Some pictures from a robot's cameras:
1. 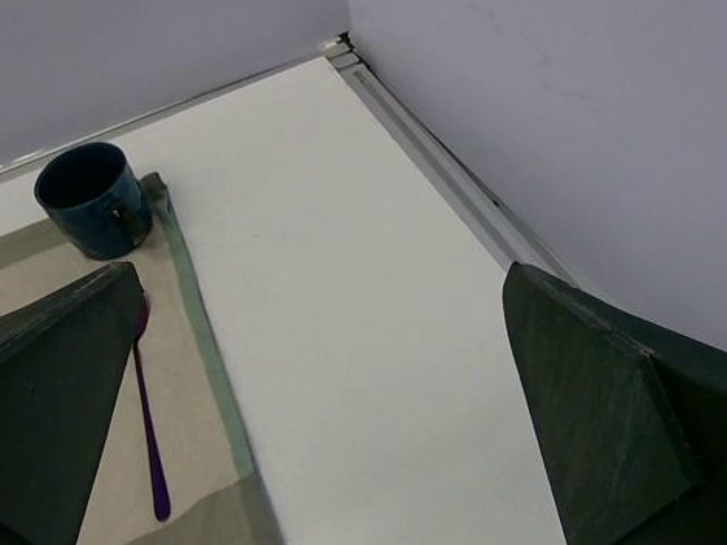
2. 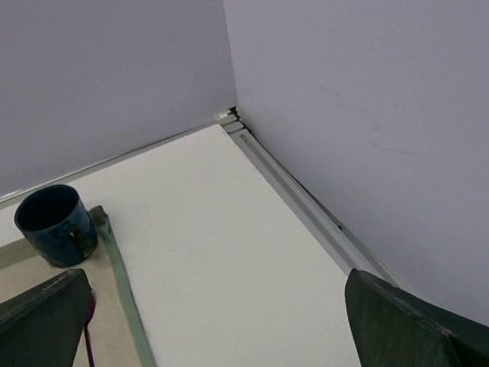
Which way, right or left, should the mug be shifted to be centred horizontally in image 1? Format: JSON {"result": "right"}
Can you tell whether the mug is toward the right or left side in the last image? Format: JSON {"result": "left"}
